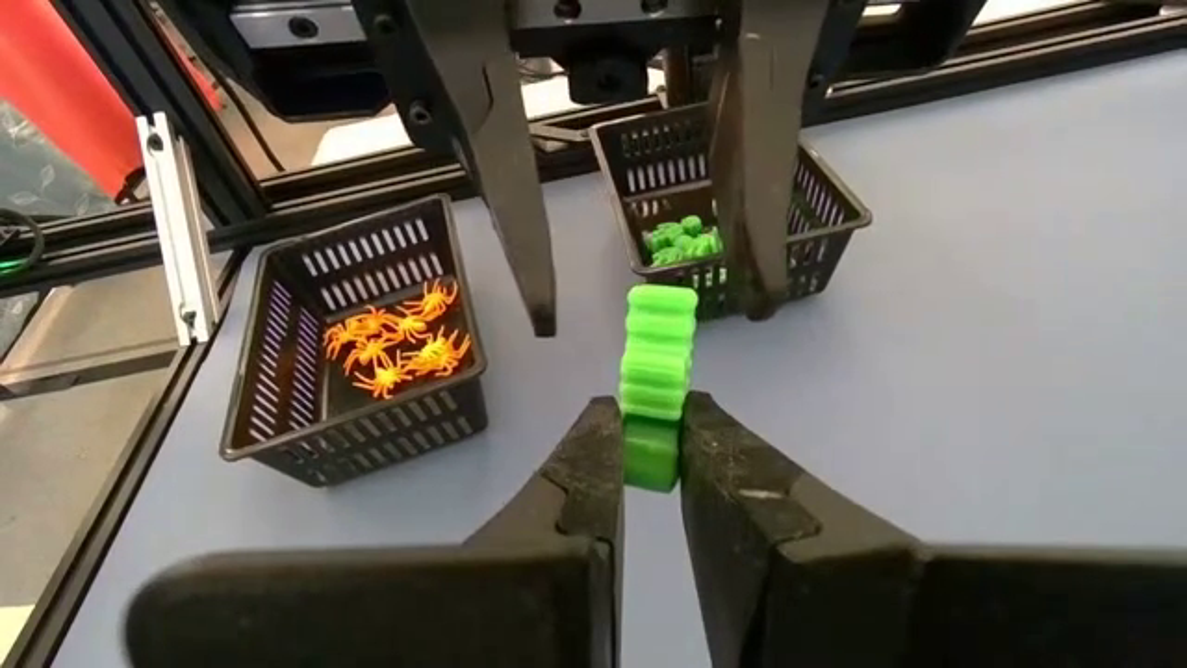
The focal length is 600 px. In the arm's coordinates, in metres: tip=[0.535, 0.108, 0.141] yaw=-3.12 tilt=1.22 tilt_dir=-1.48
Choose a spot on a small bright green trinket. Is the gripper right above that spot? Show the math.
Small bright green trinket: at (657, 353)
Spot straight below the gripper: (649, 432)
Gap right in the image ≈ 0.003 m
Gap up in the image ≈ 0.001 m
Image right, in the arm's axes = (cos(yaw), sin(yaw)) = (cos(-3.12), sin(-3.12)) = (-1.000, -0.022)
Image up, in the arm's axes = (-sin(yaw), cos(yaw)) = (0.022, -1.000)
Move = gap right × image right + gap up × image up = 0.003 × (-1.000, -0.022) + 0.001 × (0.022, -1.000) = (-0.003, -0.001) m
Target = tip + move = (0.535, 0.108) + (-0.003, -0.001) = (0.532, 0.107) m
Distance to move = √((-0.003)² + (-0.001)²) = 0.003 m
Lined up (within 0.02 m)? 0.003 < 0.02, so yes
